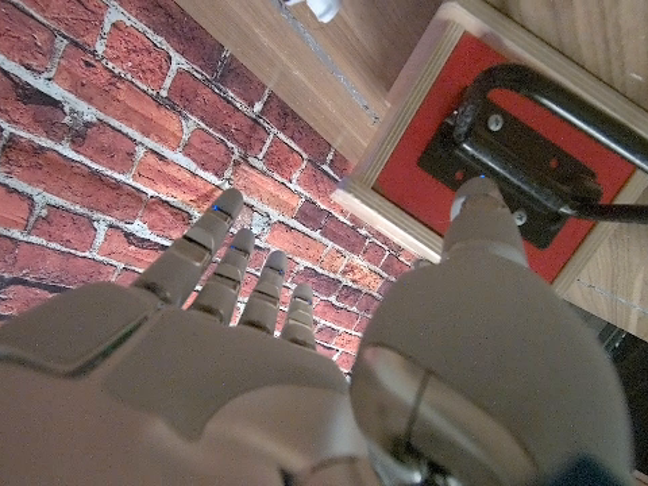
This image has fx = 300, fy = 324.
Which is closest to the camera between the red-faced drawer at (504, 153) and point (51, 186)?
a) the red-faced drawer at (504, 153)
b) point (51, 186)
a
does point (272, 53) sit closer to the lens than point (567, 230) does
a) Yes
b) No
b
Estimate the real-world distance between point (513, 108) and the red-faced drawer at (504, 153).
2.3 cm.
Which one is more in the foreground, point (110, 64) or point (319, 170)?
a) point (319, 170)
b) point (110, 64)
b
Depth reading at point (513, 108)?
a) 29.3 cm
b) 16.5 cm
b
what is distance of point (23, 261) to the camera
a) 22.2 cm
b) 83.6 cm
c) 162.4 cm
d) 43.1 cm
d
